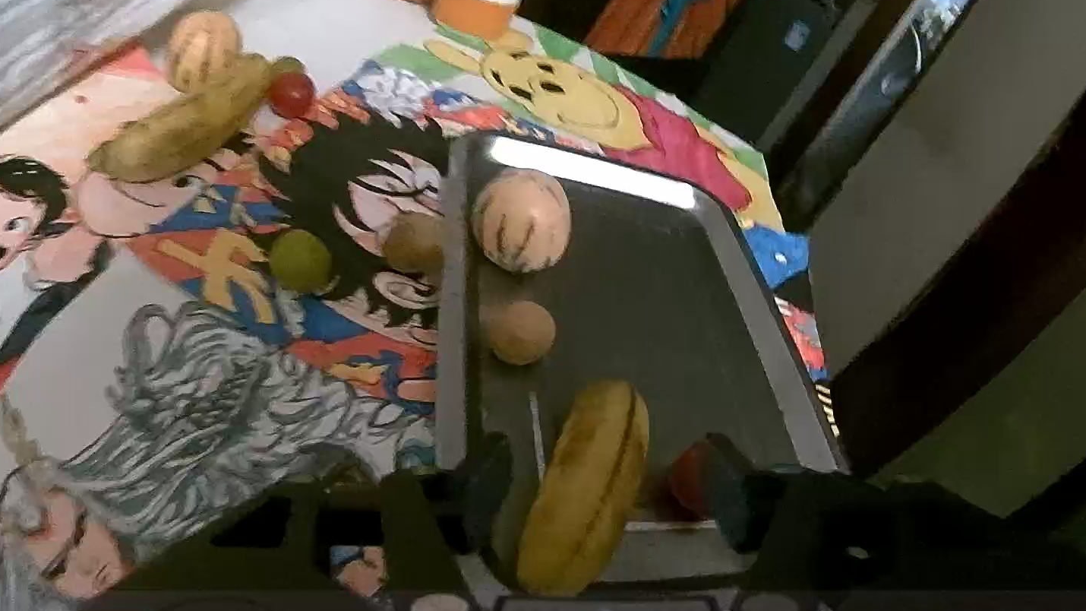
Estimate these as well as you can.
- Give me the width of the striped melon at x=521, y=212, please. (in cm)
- 4.9 cm.
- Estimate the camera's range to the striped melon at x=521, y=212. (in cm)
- 26.2 cm.
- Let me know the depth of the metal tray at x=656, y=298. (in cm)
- 32.4 cm.
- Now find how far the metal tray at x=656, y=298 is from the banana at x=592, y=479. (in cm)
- 16.7 cm.
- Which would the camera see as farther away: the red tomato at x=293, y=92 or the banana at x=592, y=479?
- The red tomato.
